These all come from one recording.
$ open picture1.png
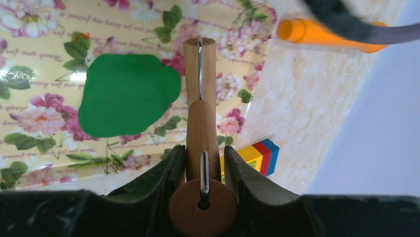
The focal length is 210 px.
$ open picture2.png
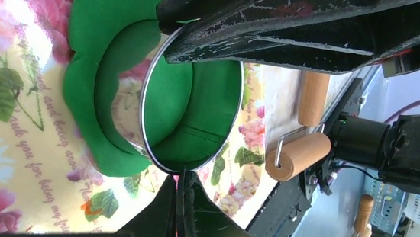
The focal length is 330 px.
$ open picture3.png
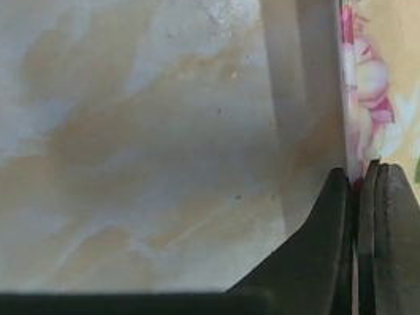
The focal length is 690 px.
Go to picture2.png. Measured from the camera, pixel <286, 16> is 4 inches away.
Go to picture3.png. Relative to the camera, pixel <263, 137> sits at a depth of 6 inches.
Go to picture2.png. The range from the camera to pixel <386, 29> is 5 inches.
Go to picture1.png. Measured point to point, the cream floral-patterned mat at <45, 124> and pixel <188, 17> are 7 inches apart.
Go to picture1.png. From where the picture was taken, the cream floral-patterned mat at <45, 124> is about 8 inches away.
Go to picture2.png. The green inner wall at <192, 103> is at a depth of 7 inches.
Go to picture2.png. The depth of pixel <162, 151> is 6 inches.
